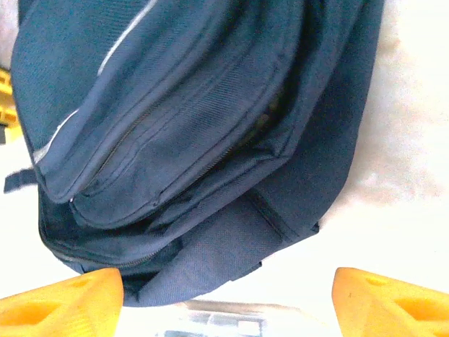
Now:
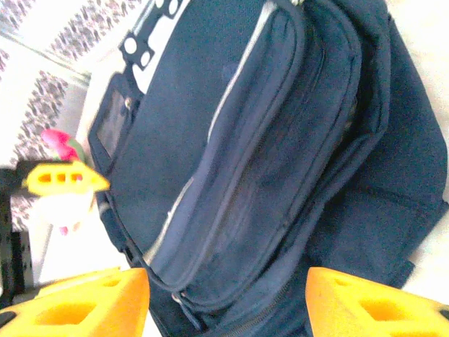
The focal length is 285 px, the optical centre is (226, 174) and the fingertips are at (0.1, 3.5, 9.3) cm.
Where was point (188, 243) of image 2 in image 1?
[71, 164]
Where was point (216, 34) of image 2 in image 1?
out of view
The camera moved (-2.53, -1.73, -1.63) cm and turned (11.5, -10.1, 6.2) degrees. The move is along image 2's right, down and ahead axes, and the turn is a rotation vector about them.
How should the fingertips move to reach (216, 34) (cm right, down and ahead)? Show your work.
Same point in image 1: out of view, so can't triangulate
Depth ≈ 22.3 cm
Right of the camera ≈ -0.7 cm
Down from the camera ≈ -11.1 cm
From the fingertips = (right, down, depth) - fingertips = (-0.7, -11.1, 22.3) - (0.1, 3.5, 9.3) = (-0.8, -14.6, 13.0) cm
Would the fingertips close on that exact spot? no
